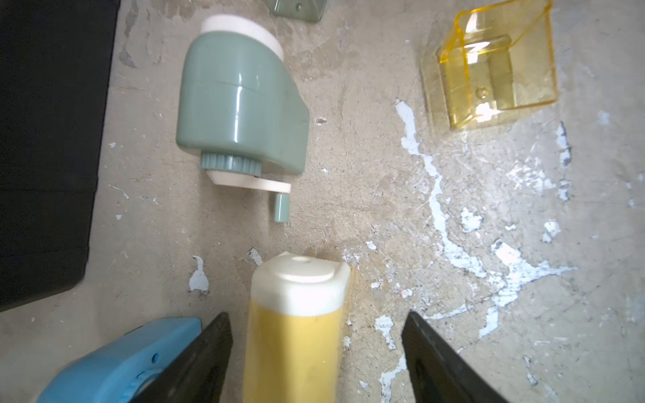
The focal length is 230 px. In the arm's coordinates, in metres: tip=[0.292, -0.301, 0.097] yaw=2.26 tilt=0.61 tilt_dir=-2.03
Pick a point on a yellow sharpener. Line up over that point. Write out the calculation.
Yellow sharpener: at (296, 314)
Spot straight below the gripper: (320, 325)
Offset right in the image ≈ -0.009 m
Offset up in the image ≈ 0.005 m
Image right, in the arm's axes = (cos(yaw), sin(yaw)) = (cos(2.26), sin(2.26)) = (-0.636, 0.772)
Image up, in the arm's axes = (-sin(yaw), cos(yaw)) = (-0.772, -0.636)
Move = offset right * image right + offset up * image up = -0.009 * (-0.636, 0.772) + 0.005 * (-0.772, -0.636) = (0.002, -0.010) m
Target = tip + move = (0.292, -0.301) + (0.002, -0.010) = (0.294, -0.311) m
Length of the move = sqrt(0.002^2 + (-0.010)^2) = 0.010 m
Lined up before the move (within 0.02 m)? 0.010 < 0.02, so yes
